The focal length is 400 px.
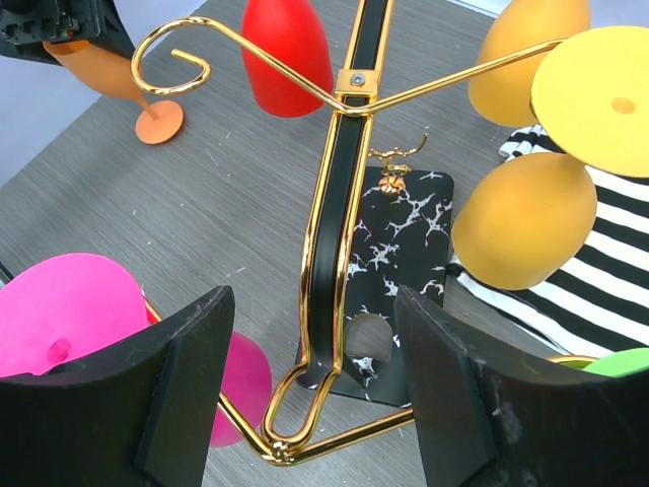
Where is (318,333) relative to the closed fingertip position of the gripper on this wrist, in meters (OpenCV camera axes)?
(0.002, 0.020, 0.029)

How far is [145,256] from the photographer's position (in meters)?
0.510

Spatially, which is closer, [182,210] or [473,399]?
[473,399]

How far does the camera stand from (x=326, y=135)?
1.752 ft

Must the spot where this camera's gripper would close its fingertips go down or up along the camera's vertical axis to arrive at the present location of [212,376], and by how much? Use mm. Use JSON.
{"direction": "down", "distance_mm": 22}

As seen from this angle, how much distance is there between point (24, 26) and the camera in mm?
380

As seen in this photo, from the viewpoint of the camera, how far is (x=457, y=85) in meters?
0.530

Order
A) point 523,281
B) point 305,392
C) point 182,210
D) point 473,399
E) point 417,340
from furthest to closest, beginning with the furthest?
point 182,210 → point 305,392 → point 523,281 → point 417,340 → point 473,399

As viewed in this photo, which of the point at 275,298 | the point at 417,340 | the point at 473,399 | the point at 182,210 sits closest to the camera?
the point at 473,399

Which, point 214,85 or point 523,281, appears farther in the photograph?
point 214,85

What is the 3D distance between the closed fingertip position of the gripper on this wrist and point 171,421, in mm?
70

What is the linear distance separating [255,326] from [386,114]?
12.70 inches

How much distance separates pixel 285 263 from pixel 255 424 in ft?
0.732

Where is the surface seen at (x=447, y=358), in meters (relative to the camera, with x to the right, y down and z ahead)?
(0.030, 0.026, 0.092)

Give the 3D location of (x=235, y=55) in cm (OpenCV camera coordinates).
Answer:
(-13.1, -30.2, 62.1)

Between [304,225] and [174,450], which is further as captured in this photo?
[304,225]

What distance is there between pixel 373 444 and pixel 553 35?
1.238 ft

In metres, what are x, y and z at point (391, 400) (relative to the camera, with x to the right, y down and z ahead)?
(0.070, 0.145, 0.380)

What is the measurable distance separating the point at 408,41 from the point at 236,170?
1.026 feet

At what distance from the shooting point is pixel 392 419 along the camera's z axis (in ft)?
0.435

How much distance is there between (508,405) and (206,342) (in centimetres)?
8.3

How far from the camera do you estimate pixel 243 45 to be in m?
0.216

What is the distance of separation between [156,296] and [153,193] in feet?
0.496

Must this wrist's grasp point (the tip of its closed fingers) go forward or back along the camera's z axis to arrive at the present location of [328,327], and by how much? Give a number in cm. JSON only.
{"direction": "forward", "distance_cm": 2.6}

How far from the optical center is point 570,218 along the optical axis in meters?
0.228

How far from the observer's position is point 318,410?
0.489 ft

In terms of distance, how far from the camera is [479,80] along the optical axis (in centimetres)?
34.6
